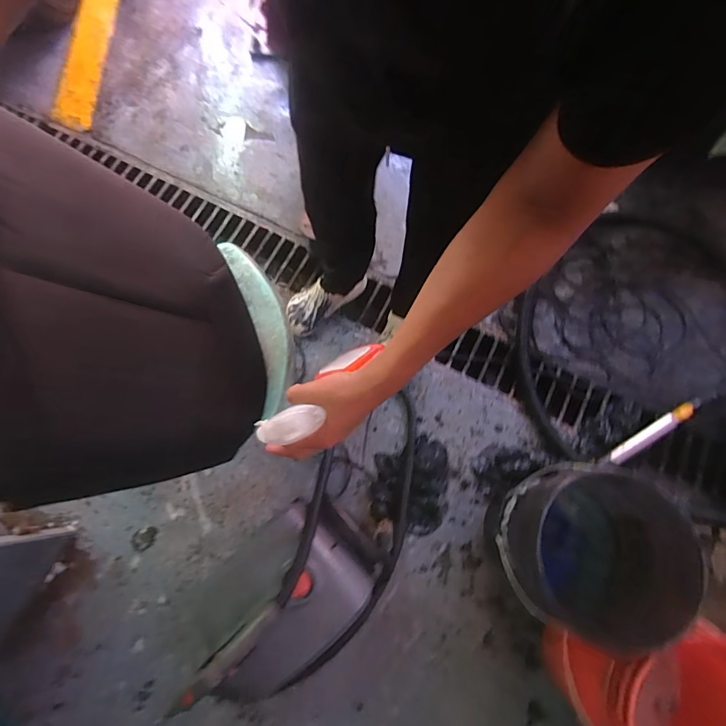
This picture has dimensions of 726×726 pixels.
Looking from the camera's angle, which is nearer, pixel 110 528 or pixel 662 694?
pixel 662 694

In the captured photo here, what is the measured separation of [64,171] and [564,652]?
1.189 metres

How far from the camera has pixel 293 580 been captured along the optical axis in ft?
2.643

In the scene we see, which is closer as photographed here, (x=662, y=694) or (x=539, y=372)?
(x=662, y=694)

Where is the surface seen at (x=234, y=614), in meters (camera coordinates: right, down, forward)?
(-0.268, 0.526, 0.843)

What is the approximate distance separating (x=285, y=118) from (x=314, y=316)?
84.1cm

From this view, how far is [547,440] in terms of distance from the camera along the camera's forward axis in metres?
1.182

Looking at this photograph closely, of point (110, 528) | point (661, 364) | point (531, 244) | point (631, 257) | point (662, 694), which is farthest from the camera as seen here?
point (631, 257)

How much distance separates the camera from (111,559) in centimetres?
110.8

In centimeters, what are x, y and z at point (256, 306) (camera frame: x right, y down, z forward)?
(-22.4, -11.9, 84.6)

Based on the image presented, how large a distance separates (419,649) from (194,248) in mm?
1078

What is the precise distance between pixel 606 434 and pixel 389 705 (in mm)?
906

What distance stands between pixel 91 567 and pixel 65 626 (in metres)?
0.149

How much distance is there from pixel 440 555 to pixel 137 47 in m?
2.228

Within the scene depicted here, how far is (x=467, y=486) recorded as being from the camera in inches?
45.58

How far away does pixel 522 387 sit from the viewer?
4.096ft

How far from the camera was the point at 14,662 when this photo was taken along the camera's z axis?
1024 mm

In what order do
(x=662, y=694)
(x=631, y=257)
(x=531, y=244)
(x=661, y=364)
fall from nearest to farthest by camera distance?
(x=531, y=244), (x=662, y=694), (x=661, y=364), (x=631, y=257)

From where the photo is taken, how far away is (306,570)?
83.6cm

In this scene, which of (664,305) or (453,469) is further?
(664,305)

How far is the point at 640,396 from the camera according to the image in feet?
3.952

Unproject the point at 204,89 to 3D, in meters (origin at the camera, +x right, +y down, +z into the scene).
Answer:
(-0.630, -1.089, 1.604)

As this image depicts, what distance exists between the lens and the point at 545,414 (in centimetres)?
123.3
